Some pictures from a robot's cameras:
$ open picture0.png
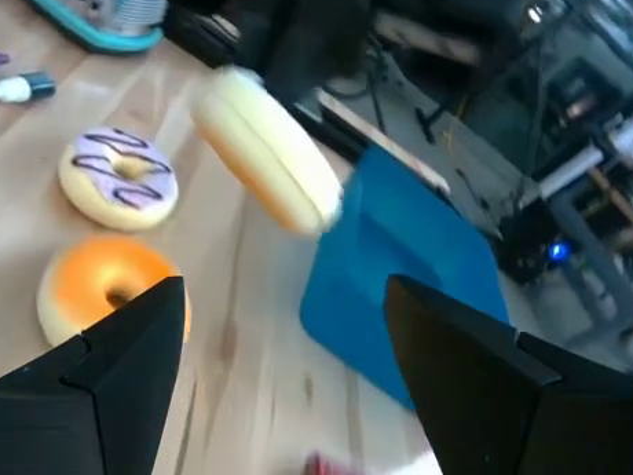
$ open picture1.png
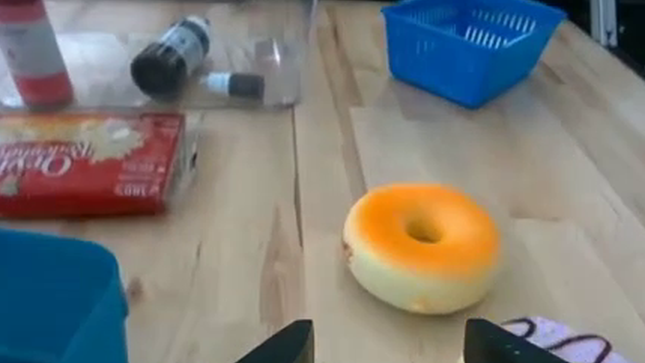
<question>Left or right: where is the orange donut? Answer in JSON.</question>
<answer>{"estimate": "right"}</answer>
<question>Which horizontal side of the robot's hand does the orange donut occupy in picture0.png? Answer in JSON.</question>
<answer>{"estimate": "left"}</answer>
